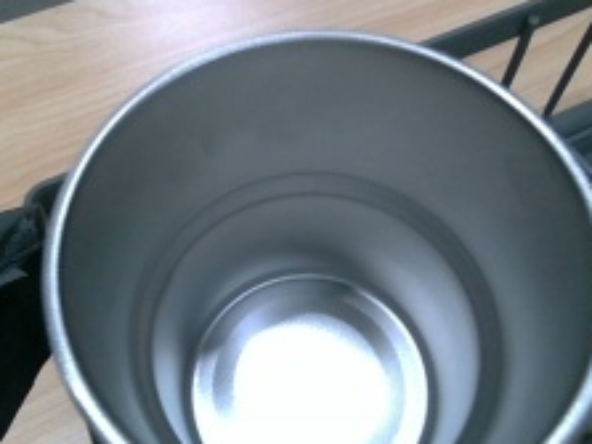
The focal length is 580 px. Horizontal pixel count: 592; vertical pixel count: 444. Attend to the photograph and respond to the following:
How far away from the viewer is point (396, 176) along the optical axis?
0.114 meters

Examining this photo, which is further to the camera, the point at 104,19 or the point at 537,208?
the point at 104,19

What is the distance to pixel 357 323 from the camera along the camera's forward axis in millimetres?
135

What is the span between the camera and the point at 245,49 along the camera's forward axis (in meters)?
0.097

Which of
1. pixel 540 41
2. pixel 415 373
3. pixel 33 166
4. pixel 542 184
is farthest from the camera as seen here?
pixel 540 41

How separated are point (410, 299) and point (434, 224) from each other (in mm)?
20

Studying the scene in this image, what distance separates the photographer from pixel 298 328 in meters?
0.135

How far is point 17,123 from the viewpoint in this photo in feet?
0.847

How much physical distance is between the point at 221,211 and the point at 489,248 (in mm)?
52

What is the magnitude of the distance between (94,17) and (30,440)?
0.674 feet

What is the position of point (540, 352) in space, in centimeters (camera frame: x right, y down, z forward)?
(3.8, 2.0, 9.1)

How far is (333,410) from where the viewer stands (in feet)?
0.419

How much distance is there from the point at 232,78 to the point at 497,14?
7.7cm

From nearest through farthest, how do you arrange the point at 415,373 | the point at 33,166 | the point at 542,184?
the point at 542,184
the point at 415,373
the point at 33,166

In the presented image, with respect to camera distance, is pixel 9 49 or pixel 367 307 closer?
pixel 367 307

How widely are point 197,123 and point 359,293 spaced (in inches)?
2.21

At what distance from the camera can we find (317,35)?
98 millimetres

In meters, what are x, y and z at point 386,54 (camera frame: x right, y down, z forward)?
(0.015, -0.029, 0.099)

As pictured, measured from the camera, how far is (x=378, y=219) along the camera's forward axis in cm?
12.2

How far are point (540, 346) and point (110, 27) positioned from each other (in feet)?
0.868

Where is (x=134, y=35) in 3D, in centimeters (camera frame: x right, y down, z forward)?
(-8.1, -9.3, 28.5)

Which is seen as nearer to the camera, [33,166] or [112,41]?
[33,166]

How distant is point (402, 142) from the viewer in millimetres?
98
